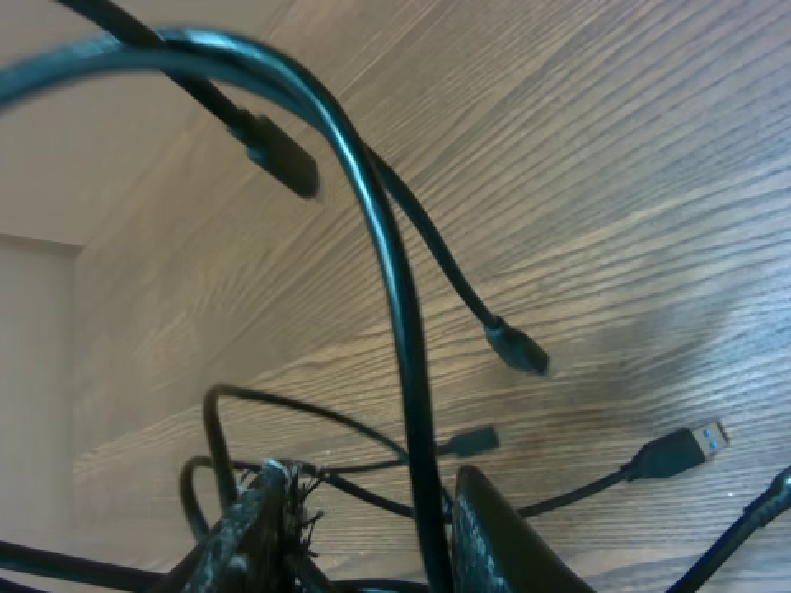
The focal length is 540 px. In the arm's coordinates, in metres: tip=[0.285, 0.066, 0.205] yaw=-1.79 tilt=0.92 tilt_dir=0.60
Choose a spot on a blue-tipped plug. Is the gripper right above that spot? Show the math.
Blue-tipped plug: pixel (694, 443)
Where the gripper would land: (705, 417)
Error right in the picture ≈ -0.006 m
Error up in the picture ≈ -0.012 m
Picture right, in the arm's axes = (cos(yaw), sin(yaw)) = (cos(-1.79), sin(-1.79)) = (-0.217, -0.976)
Picture up, in the arm's axes = (-sin(yaw), cos(yaw)) = (0.976, -0.217)
Move = error right * picture right + error up * picture up = -0.006 * (-0.217, -0.976) + (-0.012) * (0.976, -0.217) = (-0.010, 0.008) m
New position = tip + move = (0.285, 0.066) + (-0.010, 0.008) = (0.275, 0.074) m
Length of the move = sqrt((-0.010)^2 + 0.008^2) = 0.013 m
Lined up (within 0.02 m)? 0.013 < 0.02, so yes
